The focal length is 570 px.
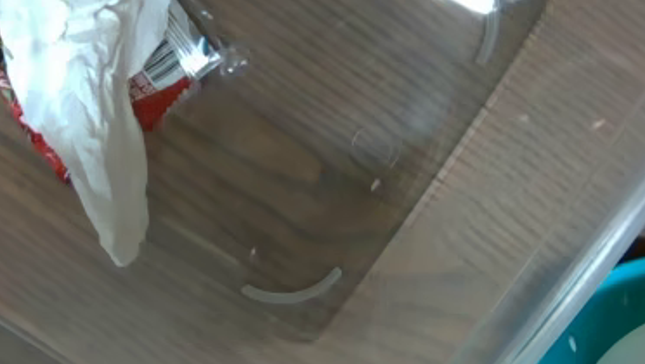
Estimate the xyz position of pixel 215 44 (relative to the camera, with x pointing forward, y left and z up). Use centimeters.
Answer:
(20.4, 3.9, 5.0)

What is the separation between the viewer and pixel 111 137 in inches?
6.17

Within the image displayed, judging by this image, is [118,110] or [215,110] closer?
[118,110]

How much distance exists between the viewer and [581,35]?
0.21m

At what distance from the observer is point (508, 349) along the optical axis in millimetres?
221

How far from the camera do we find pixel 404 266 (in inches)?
8.53

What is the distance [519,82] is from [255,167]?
0.10 metres

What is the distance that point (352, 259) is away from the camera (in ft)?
0.71

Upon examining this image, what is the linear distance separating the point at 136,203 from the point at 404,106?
102mm

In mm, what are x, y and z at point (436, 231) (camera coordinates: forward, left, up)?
(216, -42, -19)

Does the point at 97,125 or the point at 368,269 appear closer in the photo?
the point at 97,125

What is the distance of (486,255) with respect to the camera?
21.8 cm

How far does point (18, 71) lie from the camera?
15.9 cm

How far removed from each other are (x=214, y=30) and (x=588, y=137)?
0.14m

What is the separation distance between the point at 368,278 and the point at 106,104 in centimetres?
11.5

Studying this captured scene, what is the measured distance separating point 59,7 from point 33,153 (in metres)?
0.07

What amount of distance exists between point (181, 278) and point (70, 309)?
48 millimetres

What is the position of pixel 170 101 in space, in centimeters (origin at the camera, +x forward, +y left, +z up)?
(20.0, 5.5, 2.9)

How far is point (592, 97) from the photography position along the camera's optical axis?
21.3 cm

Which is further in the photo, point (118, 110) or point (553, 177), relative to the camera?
point (553, 177)

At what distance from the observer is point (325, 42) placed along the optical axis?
20.6 cm
